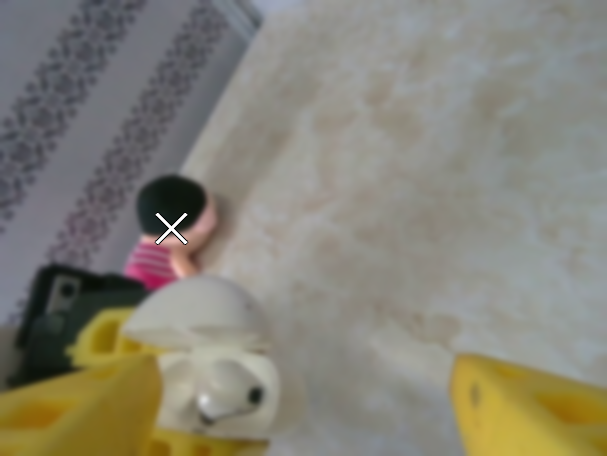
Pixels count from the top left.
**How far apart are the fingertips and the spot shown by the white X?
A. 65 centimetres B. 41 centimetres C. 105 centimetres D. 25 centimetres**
B

